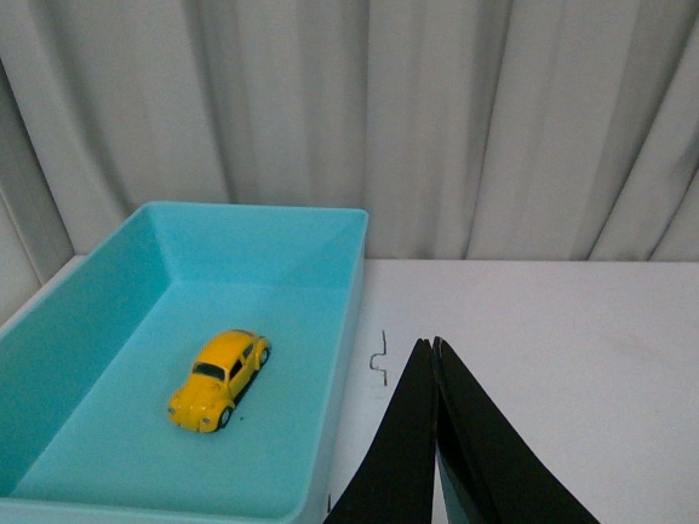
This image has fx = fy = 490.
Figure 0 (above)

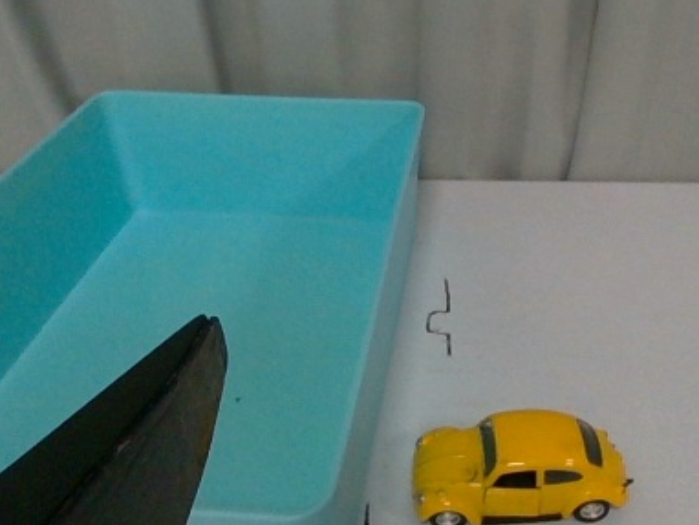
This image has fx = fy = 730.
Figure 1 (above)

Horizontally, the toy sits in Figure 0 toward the left.
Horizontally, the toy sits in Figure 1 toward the right.
